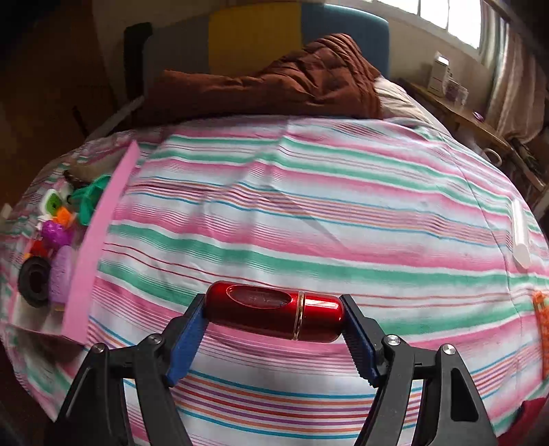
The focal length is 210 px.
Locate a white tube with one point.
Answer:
[520, 236]

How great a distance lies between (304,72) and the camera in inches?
13.16

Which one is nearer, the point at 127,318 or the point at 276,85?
the point at 127,318

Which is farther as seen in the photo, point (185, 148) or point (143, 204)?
point (185, 148)

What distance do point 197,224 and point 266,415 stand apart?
169 millimetres

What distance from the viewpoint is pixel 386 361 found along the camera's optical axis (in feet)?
0.21

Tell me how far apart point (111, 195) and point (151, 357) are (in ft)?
0.74

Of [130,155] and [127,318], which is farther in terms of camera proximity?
[130,155]

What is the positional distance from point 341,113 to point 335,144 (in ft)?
0.37

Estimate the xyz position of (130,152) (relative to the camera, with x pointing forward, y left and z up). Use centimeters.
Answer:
(24.1, 21.3, 13.1)

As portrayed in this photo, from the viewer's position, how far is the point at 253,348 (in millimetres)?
130

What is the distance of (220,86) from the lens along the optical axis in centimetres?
28.5

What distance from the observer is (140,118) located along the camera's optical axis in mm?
332

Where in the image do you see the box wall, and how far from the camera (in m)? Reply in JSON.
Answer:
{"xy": [96, 240], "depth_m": 0.164}

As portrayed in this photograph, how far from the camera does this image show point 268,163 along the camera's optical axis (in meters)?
0.24

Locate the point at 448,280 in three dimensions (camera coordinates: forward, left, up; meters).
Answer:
(0.151, -0.171, -0.040)

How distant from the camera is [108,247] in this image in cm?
17.3

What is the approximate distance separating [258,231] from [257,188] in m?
0.06

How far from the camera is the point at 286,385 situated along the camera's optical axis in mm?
114

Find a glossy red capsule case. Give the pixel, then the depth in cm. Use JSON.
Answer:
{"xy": [275, 314], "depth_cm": 9.5}
